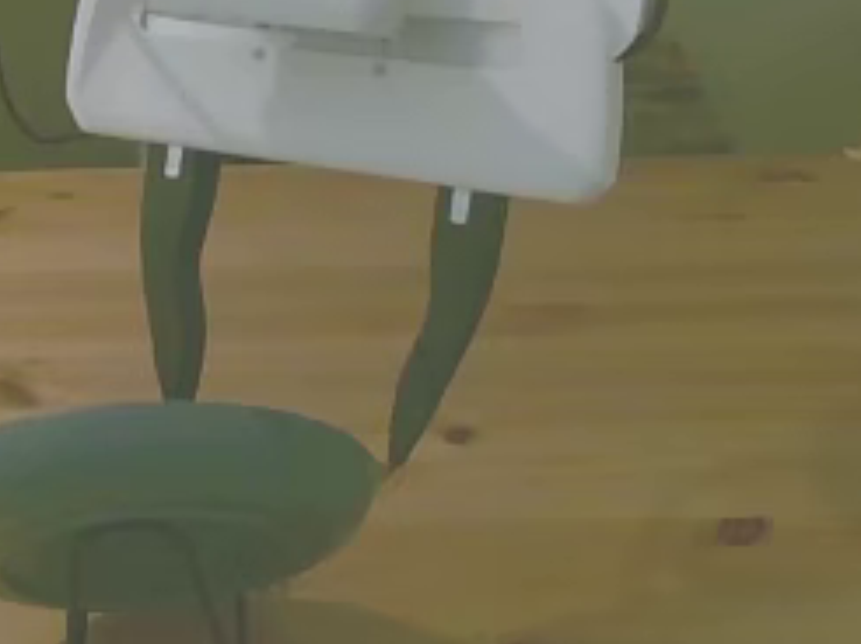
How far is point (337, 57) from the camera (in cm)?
46.3
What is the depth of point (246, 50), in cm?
47.7
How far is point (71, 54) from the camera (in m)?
0.50
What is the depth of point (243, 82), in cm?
47.7
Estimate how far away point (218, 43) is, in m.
0.48
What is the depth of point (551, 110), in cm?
43.5
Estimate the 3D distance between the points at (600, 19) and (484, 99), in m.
0.04
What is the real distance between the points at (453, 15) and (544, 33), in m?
0.03
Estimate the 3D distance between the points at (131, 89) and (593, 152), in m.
0.17
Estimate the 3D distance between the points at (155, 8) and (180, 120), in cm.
4.2
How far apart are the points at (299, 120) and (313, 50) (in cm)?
2.4
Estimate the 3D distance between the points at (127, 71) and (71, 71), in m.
0.02
